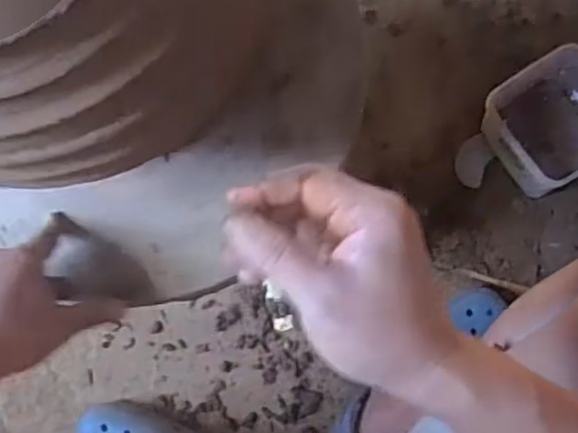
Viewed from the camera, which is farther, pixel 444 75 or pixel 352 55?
pixel 444 75

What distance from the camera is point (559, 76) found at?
79.4 centimetres

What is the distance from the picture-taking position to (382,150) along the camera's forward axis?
2.832 ft

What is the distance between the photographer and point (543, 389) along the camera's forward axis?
12.82 inches

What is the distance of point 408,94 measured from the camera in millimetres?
860

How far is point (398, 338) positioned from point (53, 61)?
0.205 metres

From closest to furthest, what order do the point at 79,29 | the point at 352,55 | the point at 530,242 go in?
the point at 79,29 < the point at 352,55 < the point at 530,242

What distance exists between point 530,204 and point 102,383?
1.856 feet

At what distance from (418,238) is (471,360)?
0.066 metres

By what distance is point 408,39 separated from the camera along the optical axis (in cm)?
85.8

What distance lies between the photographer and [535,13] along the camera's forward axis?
2.768ft

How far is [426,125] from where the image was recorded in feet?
2.792

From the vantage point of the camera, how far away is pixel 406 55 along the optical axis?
0.859 metres

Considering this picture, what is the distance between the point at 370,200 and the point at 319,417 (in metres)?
0.521

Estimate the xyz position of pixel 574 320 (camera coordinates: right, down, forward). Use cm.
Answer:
(20.2, 7.4, 46.0)

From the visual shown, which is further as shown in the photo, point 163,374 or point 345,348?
point 163,374

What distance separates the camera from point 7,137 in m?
0.352

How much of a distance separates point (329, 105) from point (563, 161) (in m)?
0.402

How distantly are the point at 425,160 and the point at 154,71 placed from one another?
546 millimetres

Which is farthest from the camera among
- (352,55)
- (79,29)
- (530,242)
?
(530,242)

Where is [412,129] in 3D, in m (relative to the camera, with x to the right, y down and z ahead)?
(0.159, -0.110, 0.857)

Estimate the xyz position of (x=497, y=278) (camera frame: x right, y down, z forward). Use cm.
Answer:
(25.0, 7.5, 78.8)

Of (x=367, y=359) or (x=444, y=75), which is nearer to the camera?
(x=367, y=359)
